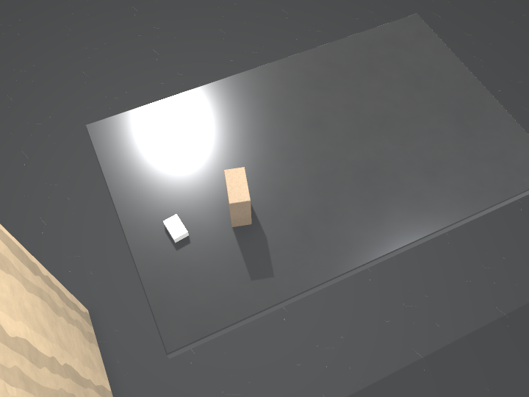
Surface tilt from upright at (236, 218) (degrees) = 0
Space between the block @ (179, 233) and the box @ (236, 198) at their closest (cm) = 8
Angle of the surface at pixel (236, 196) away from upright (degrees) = 90
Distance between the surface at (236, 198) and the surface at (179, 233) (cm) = 14
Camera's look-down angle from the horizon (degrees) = 60
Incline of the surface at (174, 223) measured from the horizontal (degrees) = 0
